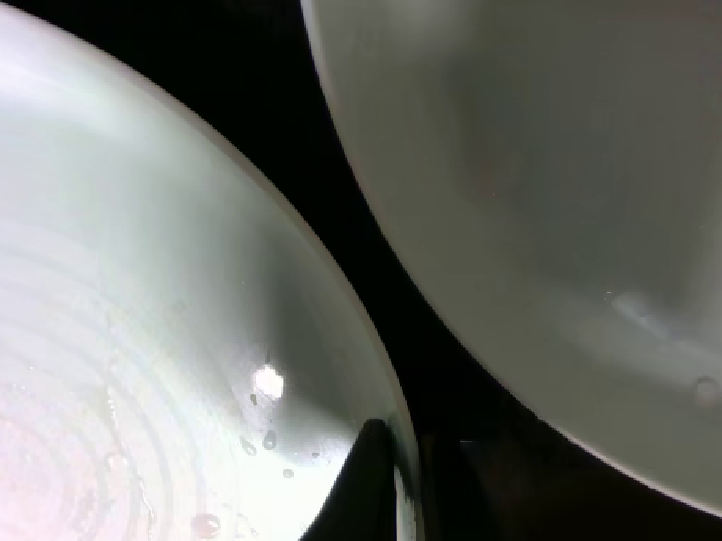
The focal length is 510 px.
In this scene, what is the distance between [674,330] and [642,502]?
0.041 metres

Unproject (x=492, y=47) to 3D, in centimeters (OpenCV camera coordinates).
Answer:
(1.9, -3.2, 7.1)

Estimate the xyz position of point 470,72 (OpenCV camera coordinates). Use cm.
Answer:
(1.6, -2.8, 7.2)

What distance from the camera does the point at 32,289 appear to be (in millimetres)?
102

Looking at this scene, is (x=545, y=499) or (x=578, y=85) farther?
(x=545, y=499)

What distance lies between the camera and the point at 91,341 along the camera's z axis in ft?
0.338

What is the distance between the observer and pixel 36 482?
113 millimetres

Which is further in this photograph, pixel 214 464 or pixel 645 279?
pixel 214 464

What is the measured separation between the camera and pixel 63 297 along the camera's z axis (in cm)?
10.2

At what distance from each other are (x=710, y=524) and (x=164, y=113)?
5.17 inches

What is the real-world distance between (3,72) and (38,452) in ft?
0.247

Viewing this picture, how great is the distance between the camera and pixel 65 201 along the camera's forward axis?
0.316 feet

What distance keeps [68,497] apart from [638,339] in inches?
4.70

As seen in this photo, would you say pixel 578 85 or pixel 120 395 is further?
pixel 120 395

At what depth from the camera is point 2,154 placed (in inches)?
3.77

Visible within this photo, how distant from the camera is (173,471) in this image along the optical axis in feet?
0.357

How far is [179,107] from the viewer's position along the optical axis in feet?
0.288

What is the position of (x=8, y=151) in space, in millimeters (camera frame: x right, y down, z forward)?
(-63, -22, 95)

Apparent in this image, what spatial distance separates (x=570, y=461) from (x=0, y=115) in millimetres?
125

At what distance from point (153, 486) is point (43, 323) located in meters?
0.040

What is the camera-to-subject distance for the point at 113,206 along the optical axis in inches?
3.76
